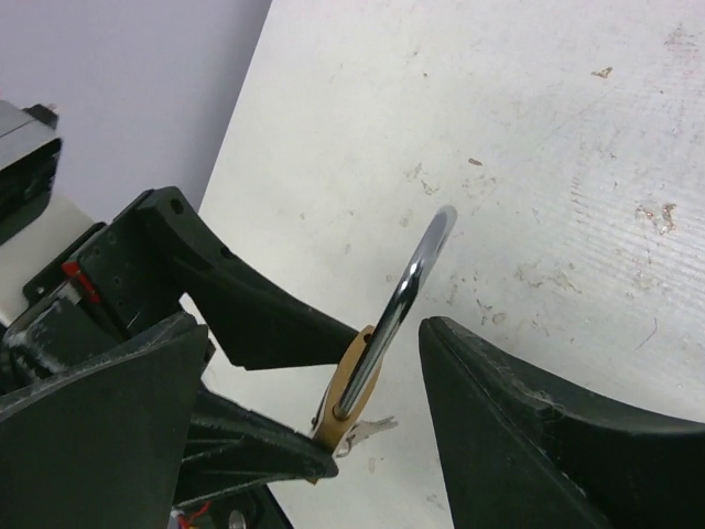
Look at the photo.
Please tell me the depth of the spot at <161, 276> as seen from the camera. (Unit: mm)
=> 214
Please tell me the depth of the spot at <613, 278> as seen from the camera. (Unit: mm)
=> 273
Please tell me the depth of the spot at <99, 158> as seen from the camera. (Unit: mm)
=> 590
